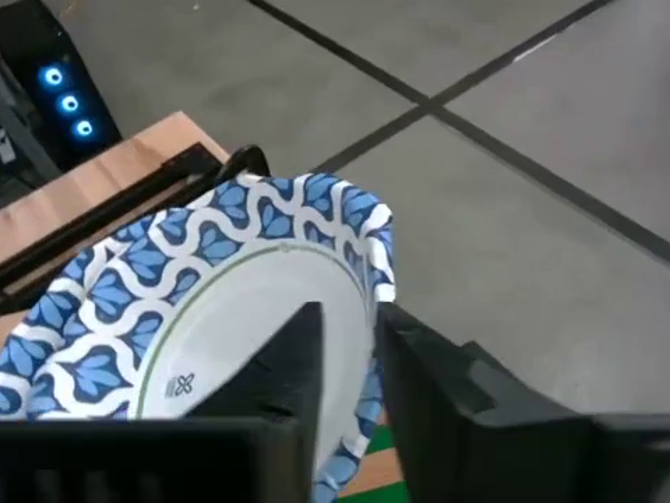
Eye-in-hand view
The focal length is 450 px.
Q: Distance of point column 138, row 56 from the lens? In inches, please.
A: 90.7 inches
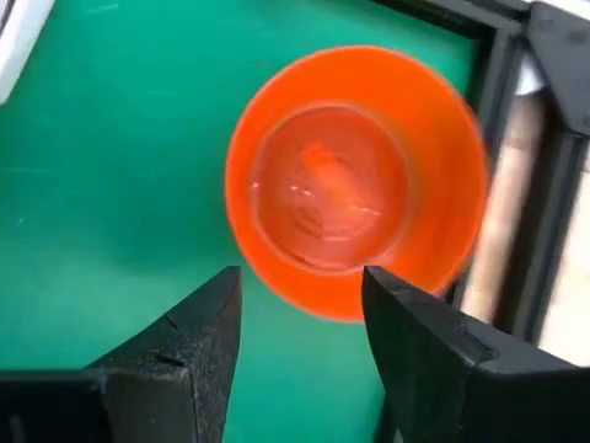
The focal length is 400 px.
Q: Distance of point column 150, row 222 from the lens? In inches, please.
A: 7.6 inches
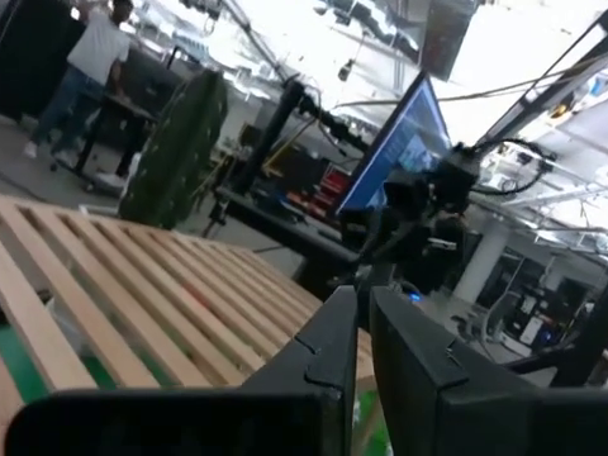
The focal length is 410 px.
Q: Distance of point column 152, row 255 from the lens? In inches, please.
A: 14.2 inches
